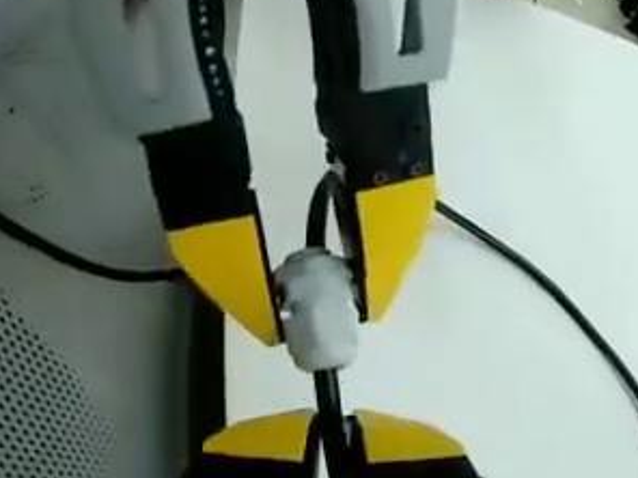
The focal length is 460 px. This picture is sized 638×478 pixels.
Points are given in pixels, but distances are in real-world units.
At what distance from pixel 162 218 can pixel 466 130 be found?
291 mm

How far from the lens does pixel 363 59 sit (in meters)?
0.091

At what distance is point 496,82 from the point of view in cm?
38.1

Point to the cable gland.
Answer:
(315,302)

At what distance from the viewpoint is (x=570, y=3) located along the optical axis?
103.75 inches

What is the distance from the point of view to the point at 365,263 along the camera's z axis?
11.6 centimetres

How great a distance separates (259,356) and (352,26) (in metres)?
0.166

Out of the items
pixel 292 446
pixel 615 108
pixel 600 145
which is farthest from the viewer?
pixel 615 108

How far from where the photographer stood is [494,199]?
0.993 feet

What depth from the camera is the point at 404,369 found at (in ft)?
0.745

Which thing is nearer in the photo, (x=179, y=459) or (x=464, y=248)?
(x=179, y=459)

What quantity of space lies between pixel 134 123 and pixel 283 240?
6.59 inches

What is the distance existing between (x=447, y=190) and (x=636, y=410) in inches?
8.14

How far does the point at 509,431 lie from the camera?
219 mm

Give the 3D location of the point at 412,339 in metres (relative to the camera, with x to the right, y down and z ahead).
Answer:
(0.050, 0.054, 0.237)

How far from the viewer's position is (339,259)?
12.2 cm

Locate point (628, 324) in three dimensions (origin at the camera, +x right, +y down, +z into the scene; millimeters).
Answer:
(223, 65, 273)

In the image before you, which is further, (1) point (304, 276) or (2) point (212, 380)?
(2) point (212, 380)
